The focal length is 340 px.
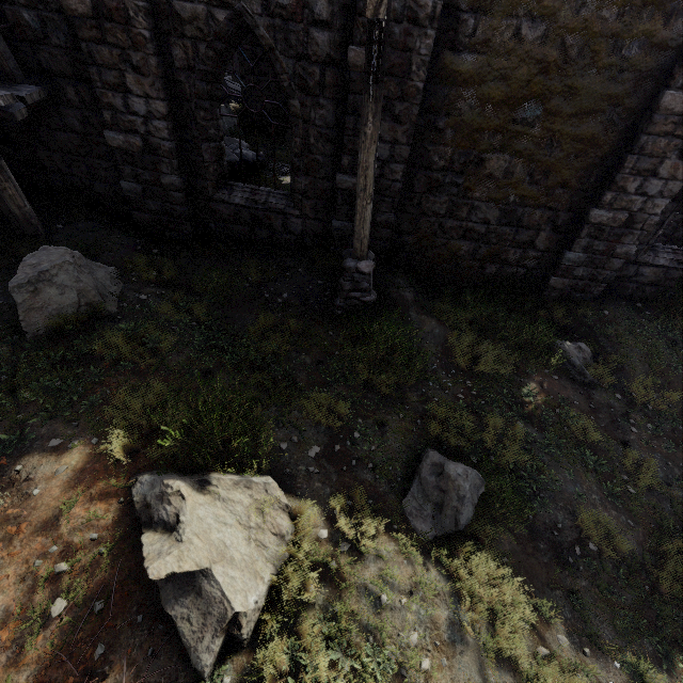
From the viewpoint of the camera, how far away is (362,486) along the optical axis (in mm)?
4293

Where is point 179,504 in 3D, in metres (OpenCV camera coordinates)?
(-1.55, 1.56, 3.28)

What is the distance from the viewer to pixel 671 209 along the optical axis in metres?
7.17

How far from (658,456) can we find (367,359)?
547 cm

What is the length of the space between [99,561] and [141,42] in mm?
7696

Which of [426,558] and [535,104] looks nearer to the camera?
[426,558]

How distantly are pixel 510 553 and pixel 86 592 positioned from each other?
188 inches

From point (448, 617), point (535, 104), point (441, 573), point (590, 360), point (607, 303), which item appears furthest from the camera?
point (607, 303)

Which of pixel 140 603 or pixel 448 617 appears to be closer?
pixel 140 603

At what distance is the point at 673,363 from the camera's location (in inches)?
284

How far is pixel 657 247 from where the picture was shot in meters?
8.02

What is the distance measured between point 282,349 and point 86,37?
20.5ft

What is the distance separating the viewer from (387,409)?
5.86m

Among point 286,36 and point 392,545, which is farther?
point 286,36

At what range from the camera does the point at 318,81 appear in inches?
245

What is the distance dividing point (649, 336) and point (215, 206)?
1025 centimetres

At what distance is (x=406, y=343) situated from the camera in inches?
246

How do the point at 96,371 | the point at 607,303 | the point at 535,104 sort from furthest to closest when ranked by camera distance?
the point at 607,303
the point at 535,104
the point at 96,371

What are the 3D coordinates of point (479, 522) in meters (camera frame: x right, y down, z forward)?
(1.83, 2.39, 4.51)

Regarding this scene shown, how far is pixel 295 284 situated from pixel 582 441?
6.37 m

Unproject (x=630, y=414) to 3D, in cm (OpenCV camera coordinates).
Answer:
(565, 143, 668)

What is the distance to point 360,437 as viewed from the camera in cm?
535

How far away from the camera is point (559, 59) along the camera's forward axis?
5734mm
